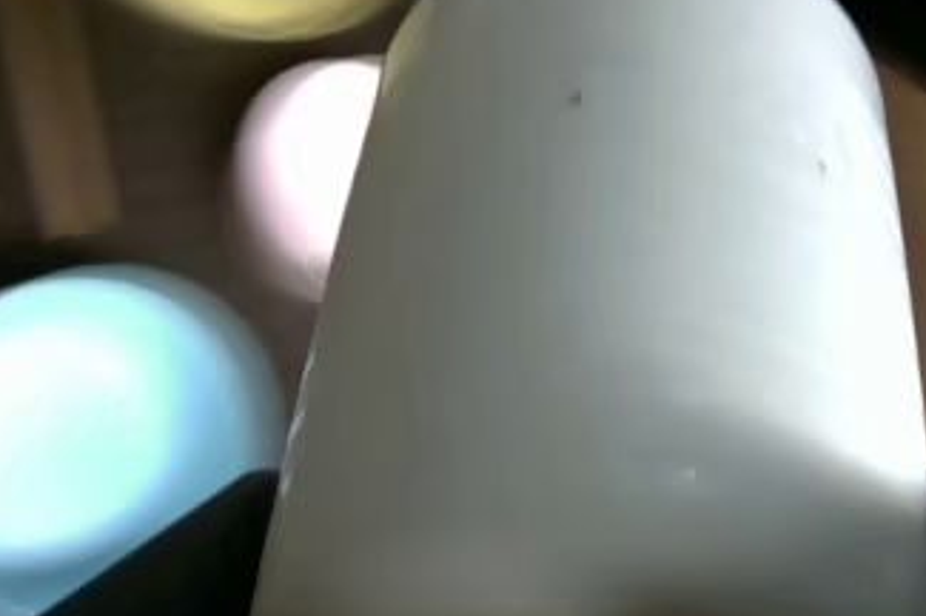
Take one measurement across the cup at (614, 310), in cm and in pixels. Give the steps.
Real span: about 5.7 cm
Edge pixels: (320, 310), (910, 310)
Span in pixels = 910 - 320 = 590 px
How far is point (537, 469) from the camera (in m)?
0.067
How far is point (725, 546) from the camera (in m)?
0.065
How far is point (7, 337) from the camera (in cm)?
31.8
